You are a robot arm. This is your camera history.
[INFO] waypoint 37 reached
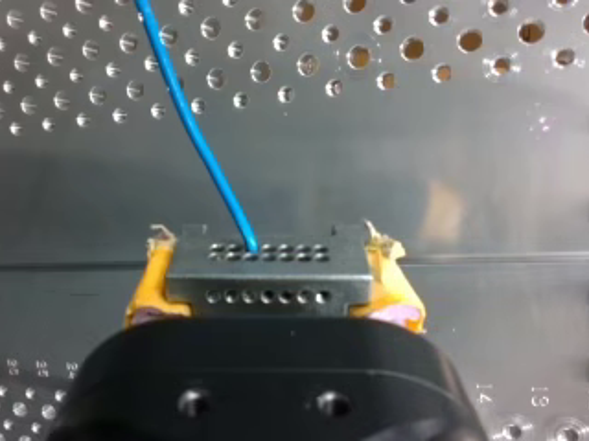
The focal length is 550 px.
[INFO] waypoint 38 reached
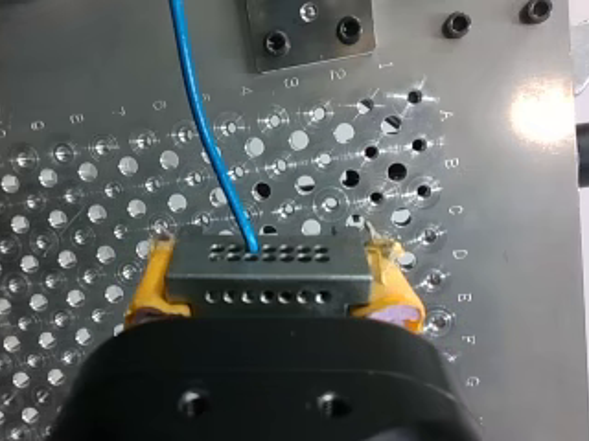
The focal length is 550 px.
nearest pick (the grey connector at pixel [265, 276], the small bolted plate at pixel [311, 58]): The grey connector.
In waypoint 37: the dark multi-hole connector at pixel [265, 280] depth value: 11.0 centimeters.
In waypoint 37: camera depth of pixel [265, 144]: 23.2 centimeters.
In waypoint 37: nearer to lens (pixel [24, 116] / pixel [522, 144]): Pixel [522, 144].
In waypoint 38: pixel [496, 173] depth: 24.0 centimeters.
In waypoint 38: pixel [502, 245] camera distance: 24.5 centimeters.
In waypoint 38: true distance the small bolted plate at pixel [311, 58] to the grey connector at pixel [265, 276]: 14.4 centimeters.
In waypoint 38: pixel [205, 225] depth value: 25.6 centimeters.
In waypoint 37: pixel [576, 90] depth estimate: 19.6 centimeters.
